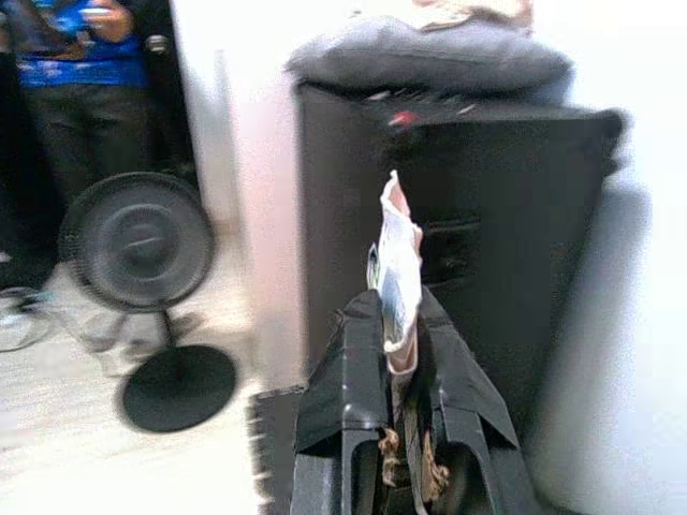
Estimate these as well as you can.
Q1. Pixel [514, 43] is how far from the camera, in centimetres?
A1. 70.4 centimetres

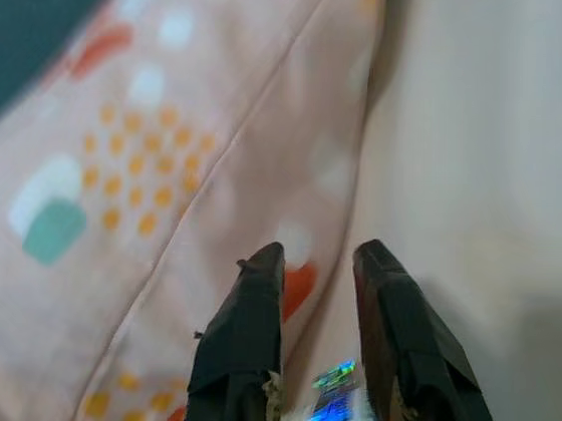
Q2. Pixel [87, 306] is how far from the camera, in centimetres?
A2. 15.2 centimetres

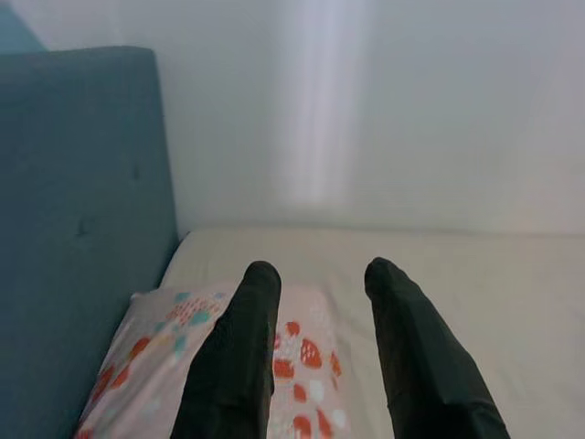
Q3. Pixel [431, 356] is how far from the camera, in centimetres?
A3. 6.7 centimetres

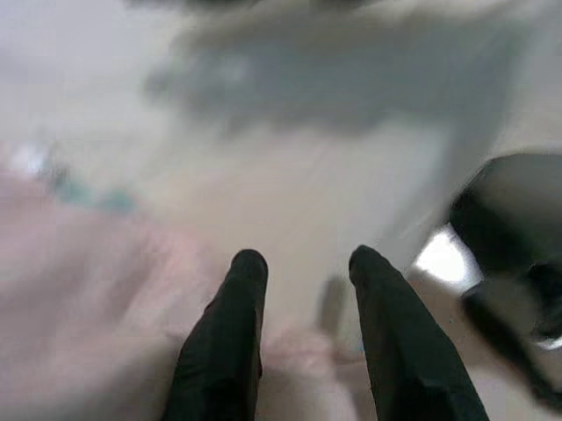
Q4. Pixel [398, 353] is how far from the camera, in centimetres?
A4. 6.5 centimetres

